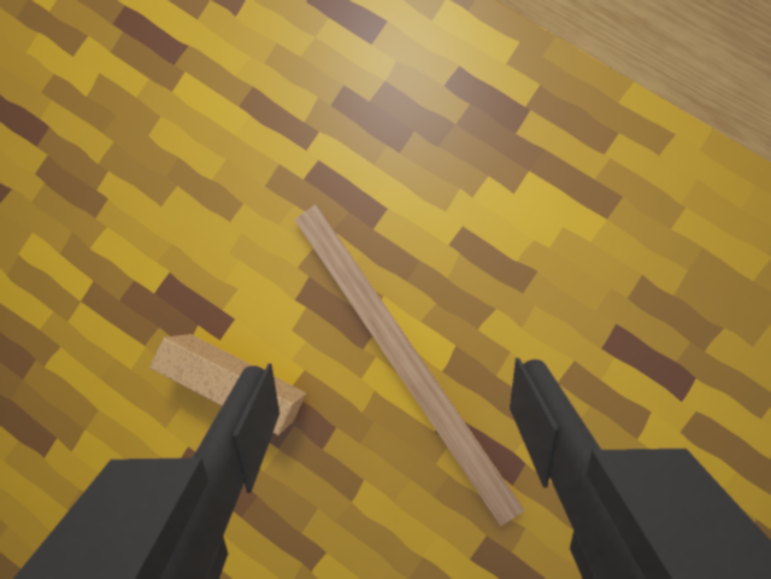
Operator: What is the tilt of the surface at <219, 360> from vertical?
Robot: 1 deg
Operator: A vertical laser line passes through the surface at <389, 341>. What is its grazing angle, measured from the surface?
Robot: 90 deg
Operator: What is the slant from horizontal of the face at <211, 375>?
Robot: 0 deg
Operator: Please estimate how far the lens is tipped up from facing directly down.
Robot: 5 deg
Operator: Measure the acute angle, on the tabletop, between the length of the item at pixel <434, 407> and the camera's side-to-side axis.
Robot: 56 deg
